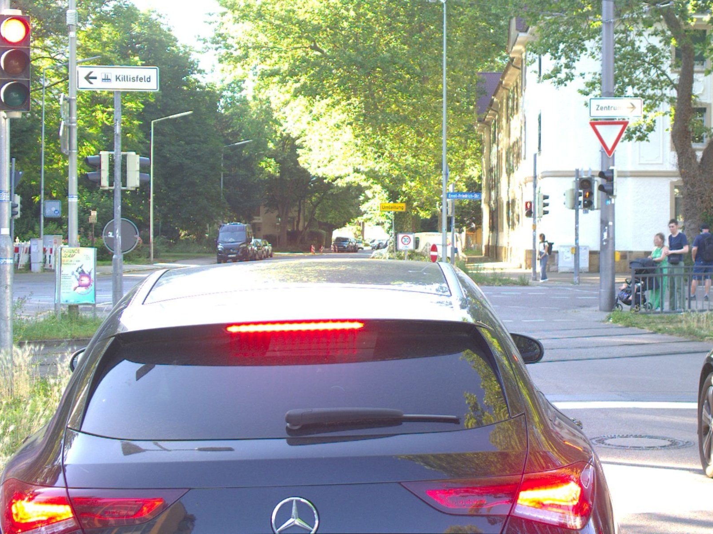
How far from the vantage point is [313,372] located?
402cm

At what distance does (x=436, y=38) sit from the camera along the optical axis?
2490 inches

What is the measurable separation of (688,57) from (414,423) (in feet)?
149

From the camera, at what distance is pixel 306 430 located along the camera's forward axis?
12.3 feet

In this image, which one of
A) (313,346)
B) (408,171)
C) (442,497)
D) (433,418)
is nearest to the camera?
(442,497)

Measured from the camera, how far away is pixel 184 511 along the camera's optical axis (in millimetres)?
3705

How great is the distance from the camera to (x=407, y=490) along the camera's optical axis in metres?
3.53

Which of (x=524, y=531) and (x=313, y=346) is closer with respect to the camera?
(x=524, y=531)

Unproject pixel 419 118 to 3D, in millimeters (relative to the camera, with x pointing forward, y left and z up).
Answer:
(62443, -2563, 6034)

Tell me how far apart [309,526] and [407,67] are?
190 ft

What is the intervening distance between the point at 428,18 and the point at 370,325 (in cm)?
5855

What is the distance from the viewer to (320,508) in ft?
11.8

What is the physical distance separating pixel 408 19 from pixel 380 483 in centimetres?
6007

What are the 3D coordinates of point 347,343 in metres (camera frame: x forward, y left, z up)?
(4.08, 0.02, -0.20)

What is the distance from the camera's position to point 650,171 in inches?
2283

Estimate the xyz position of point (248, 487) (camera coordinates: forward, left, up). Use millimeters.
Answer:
(3556, 250, -509)

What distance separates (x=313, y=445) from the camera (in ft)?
12.0

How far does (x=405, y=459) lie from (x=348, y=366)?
0.37 m

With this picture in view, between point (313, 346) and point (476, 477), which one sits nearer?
point (476, 477)

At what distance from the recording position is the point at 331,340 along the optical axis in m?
3.99

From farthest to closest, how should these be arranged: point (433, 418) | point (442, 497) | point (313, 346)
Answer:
point (313, 346), point (433, 418), point (442, 497)

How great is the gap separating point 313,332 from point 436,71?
58.7 metres

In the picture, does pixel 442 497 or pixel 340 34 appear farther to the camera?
pixel 340 34
